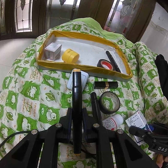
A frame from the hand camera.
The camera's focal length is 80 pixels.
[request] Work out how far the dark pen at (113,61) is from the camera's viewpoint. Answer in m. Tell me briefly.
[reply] The distance between the lens and the dark pen at (113,61) is 0.282 m.
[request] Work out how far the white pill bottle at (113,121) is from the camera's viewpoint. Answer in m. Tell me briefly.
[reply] The distance between the lens and the white pill bottle at (113,121) is 0.144 m.
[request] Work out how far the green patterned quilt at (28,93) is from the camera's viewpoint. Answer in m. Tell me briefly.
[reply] The distance between the lens and the green patterned quilt at (28,93) is 0.137 m.
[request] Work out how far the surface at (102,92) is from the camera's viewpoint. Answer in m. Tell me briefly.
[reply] The distance between the lens and the surface at (102,92) is 0.211 m.
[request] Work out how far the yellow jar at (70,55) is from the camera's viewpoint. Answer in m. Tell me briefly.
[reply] The distance between the lens and the yellow jar at (70,55) is 0.189 m.
